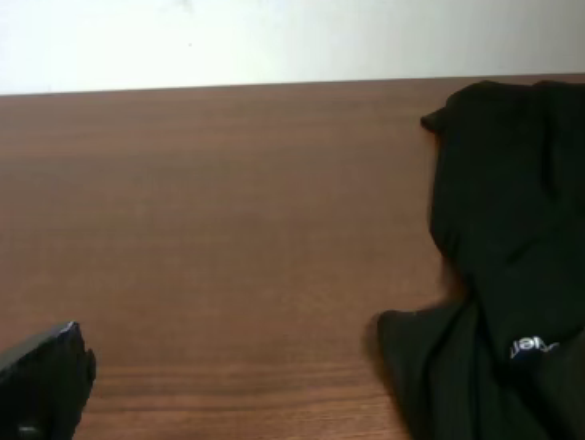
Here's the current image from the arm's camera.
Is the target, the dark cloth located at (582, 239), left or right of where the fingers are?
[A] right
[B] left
[A]

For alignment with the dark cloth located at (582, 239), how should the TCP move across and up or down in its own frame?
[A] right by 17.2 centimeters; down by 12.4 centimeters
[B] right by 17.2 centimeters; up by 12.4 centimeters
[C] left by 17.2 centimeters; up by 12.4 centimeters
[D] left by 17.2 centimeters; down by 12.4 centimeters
[A]

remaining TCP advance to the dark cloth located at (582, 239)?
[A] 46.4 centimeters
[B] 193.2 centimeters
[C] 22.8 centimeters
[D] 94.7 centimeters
[C]

